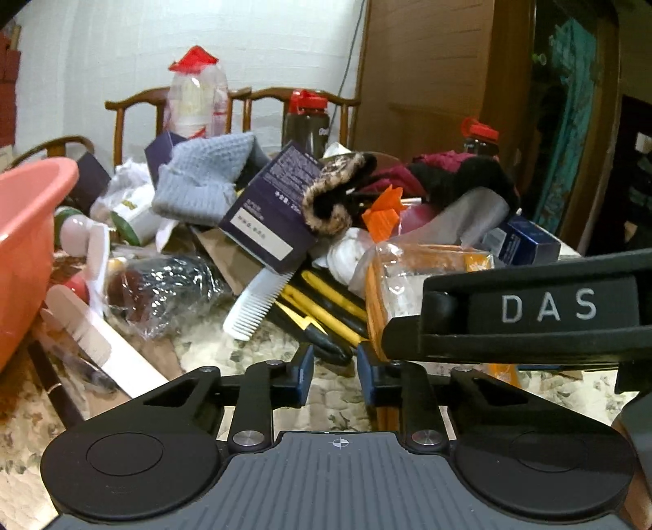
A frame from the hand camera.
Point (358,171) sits 19.0 centimeters from the camera.
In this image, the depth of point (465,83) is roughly 63.4 centimeters.
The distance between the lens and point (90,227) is 24.3 centimeters.
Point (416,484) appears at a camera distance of 4.7 centimeters.
